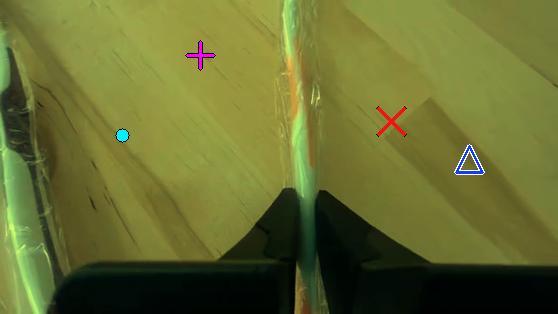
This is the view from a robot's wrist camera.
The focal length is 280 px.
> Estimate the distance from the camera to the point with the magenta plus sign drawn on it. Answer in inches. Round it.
5 inches
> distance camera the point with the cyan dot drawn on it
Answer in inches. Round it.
4 inches
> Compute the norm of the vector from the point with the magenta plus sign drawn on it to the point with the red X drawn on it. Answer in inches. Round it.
3 inches
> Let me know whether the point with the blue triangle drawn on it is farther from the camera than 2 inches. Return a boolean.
true
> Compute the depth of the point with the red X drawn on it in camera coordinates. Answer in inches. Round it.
5 inches
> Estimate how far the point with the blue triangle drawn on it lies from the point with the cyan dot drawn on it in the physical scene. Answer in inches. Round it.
5 inches
